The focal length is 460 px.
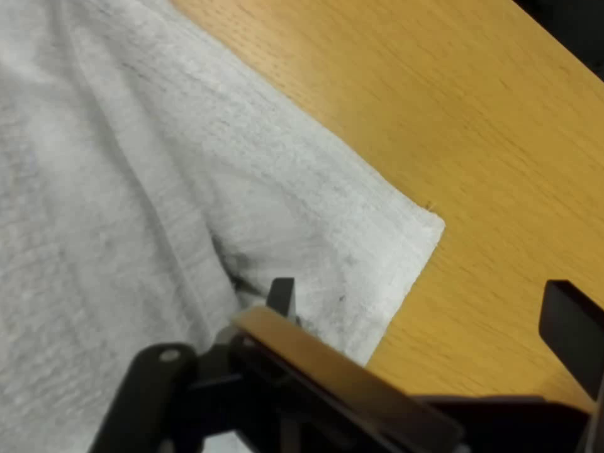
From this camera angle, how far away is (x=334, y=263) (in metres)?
0.220

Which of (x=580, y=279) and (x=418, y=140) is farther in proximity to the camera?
(x=580, y=279)

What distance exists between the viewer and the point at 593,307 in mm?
132

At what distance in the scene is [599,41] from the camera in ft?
1.962

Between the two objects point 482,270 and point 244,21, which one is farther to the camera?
point 482,270

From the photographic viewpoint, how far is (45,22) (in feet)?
0.587

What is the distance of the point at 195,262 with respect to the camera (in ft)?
0.607

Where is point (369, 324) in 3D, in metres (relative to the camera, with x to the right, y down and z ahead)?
(0.035, 0.051, 0.236)

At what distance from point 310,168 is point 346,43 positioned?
0.066 meters

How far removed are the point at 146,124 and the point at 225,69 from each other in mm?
46

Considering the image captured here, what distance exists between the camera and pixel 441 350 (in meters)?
0.252

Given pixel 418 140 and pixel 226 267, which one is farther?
pixel 418 140

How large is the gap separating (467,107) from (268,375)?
20.5cm

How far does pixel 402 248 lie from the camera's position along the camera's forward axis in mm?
240

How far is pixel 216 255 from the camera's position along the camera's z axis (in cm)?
19.4

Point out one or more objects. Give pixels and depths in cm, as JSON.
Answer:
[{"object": "towel", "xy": [369, 251], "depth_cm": 23.5}]

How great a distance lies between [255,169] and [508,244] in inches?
6.08

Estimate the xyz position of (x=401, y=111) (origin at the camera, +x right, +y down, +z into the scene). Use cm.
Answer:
(5.2, -6.1, 24.0)
